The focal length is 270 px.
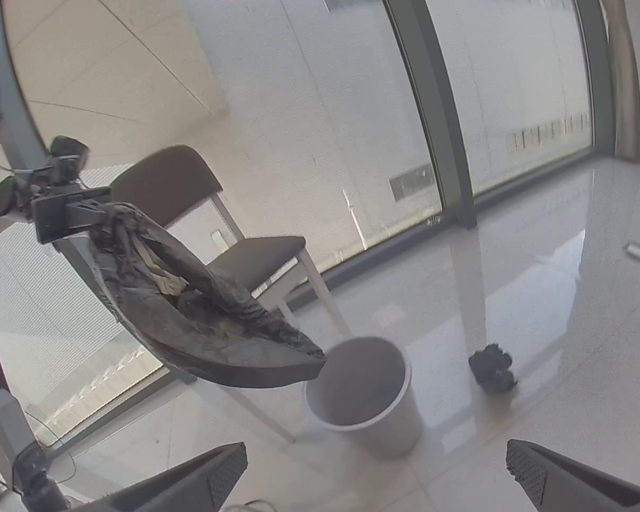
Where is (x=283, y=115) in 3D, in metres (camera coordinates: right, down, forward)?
(-0.152, -0.541, 1.039)

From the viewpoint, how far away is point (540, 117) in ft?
4.026

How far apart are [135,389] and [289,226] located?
1128mm

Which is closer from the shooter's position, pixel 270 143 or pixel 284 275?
pixel 284 275

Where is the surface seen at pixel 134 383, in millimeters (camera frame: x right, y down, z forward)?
(-1006, 611, 1224)

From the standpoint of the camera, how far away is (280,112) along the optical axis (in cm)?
103.2

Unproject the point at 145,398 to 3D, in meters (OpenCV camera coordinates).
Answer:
(-0.904, 0.654, 1.157)

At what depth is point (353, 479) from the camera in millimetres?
508

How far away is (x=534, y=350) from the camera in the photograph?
0.550 m

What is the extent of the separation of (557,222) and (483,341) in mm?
757

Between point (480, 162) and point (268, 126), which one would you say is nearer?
point (268, 126)

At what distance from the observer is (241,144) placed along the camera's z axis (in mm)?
1042

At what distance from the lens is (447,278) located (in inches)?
37.43

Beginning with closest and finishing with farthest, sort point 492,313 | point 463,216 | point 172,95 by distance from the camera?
1. point 492,313
2. point 172,95
3. point 463,216

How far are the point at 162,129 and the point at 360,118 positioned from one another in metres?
0.761

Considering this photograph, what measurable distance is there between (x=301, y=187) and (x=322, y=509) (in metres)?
1.095

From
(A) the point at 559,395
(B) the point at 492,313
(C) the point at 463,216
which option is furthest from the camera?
(C) the point at 463,216

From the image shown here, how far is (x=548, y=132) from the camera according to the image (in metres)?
1.273

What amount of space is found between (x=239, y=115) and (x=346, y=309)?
85.0cm

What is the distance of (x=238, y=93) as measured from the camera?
97.6cm

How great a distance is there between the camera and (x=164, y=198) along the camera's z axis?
772mm

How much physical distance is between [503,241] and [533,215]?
0.278 meters
